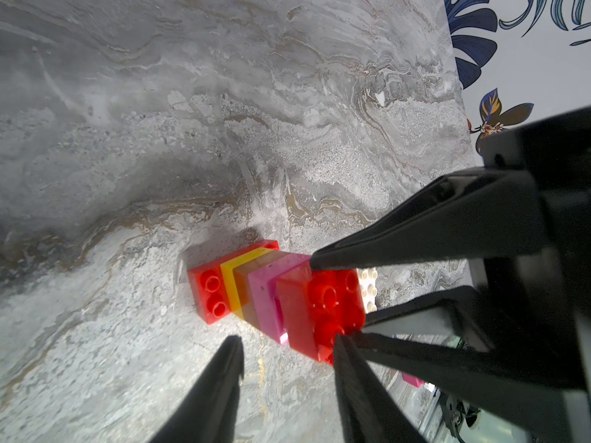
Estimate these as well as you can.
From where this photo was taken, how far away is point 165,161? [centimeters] Approximately 15.6 centimeters.
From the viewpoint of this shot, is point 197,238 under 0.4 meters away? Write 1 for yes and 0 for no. 1
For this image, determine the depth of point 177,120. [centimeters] Approximately 16.1 centimeters.
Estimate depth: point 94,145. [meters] It's 0.134 meters away.
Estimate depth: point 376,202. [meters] Approximately 0.299 meters.
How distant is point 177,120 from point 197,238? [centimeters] roughly 7.5 centimeters
